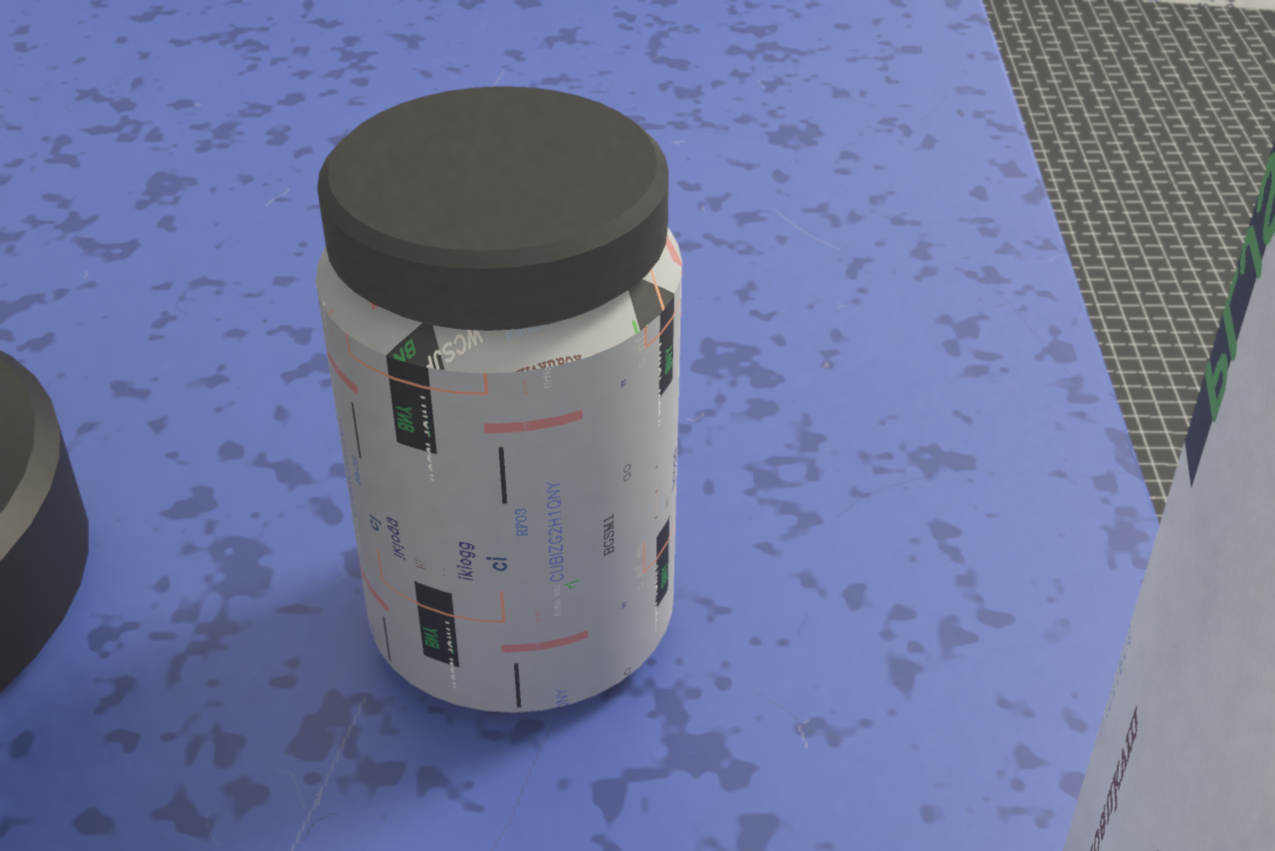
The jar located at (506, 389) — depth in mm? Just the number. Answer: 245
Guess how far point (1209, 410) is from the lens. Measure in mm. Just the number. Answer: 193
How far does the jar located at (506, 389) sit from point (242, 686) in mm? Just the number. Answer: 103
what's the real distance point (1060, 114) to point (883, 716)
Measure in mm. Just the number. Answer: 1726
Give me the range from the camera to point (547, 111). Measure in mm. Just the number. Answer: 268
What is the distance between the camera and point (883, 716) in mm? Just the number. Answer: 301
